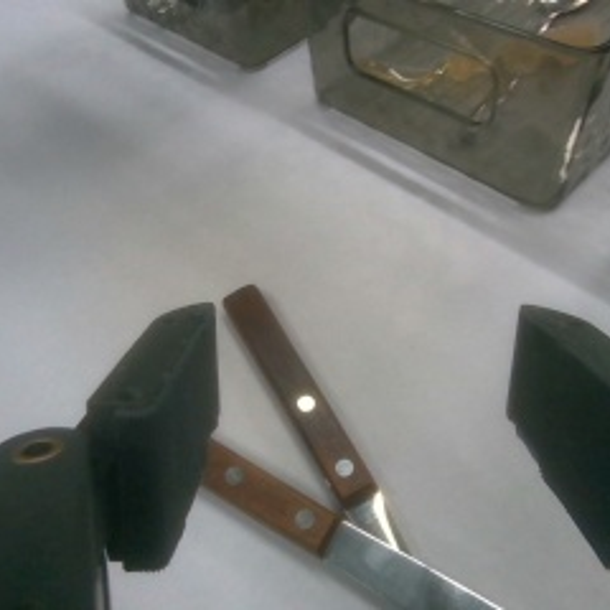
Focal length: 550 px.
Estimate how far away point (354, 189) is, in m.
0.270
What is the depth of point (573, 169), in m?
0.232
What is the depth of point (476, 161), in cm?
25.1
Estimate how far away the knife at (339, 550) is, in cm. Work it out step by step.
Actual size ≈ 1.3 cm
Edges: (331, 566), (354, 526)
Size in the image = √((354 − 331)² + (566 − 526)²) = 46 px
Distance = focal length × actual size ÷ size in the image = 550 × 1.3 ÷ 46 = 15.5 cm
